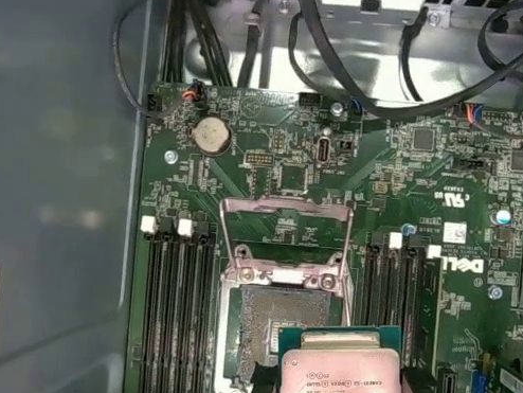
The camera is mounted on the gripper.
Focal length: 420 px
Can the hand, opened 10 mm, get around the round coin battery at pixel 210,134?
no

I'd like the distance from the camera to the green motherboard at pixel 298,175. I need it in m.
0.247

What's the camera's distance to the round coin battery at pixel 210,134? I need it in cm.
24.1

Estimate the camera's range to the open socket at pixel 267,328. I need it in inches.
9.4

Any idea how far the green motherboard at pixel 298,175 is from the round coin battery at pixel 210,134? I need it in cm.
5.6

